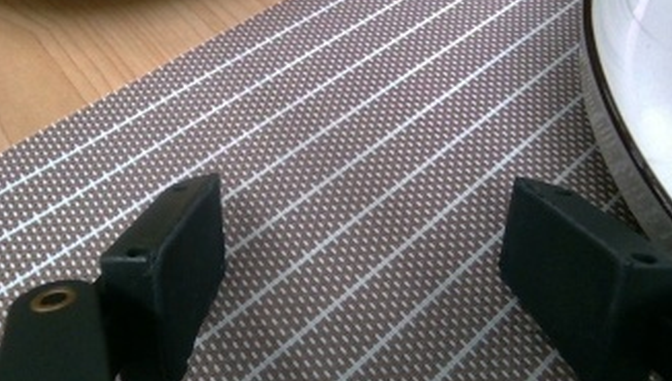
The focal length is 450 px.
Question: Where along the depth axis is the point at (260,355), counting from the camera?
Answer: 9.5 cm

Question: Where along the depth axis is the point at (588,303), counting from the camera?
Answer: 6.8 cm

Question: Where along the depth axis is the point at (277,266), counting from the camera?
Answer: 10.5 cm

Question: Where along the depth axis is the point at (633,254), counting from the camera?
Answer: 6.4 cm

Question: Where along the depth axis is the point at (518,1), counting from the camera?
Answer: 15.3 cm

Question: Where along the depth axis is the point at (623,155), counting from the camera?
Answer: 8.7 cm

